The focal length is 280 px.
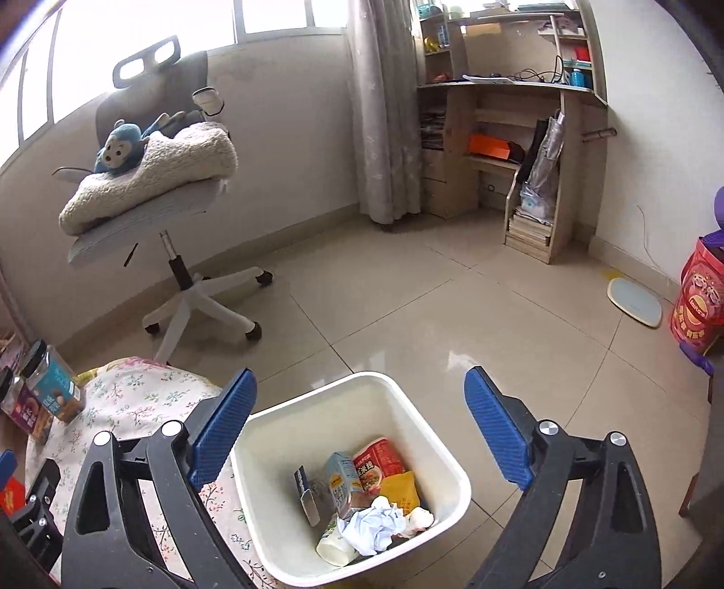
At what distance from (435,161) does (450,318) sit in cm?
86.2

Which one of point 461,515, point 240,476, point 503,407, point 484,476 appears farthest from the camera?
point 484,476

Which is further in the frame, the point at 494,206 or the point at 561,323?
the point at 494,206

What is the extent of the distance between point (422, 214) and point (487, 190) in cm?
44.7

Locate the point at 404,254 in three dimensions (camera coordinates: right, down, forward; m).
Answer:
(0.175, -0.170, 1.140)

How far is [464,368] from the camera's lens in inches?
25.81

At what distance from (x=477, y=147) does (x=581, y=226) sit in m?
0.66

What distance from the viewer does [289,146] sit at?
1.16 m

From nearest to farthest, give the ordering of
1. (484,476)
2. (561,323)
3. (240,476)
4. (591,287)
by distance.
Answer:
(240,476) → (484,476) → (561,323) → (591,287)

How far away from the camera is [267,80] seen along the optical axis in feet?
3.08

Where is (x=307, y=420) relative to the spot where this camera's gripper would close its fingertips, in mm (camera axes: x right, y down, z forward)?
(-73, 128, 212)

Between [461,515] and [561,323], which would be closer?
[461,515]

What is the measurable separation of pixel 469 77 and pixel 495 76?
0.702 feet

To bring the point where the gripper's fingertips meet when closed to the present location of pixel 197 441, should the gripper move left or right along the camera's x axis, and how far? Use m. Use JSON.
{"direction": "left", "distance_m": 0.050}

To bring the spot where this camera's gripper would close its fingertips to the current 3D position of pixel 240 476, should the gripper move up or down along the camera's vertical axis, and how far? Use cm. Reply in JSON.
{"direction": "down", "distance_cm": 16.7}

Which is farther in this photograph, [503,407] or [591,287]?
[591,287]

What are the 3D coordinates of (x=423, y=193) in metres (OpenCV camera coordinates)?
(0.329, -0.549, 1.407)

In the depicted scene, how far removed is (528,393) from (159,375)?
2.637 feet

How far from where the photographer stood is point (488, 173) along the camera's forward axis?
1.42 m

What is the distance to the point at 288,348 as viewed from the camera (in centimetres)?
78.6

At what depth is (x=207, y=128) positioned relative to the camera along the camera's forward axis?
575mm

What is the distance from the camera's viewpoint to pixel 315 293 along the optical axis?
38.91 inches

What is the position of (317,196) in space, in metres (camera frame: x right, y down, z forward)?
(-0.229, -0.512, 1.362)

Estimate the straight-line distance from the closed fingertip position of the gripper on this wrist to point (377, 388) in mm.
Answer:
236

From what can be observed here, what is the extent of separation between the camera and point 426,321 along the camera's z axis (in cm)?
81.1

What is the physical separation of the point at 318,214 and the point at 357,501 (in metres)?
1.33

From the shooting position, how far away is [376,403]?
1.191ft
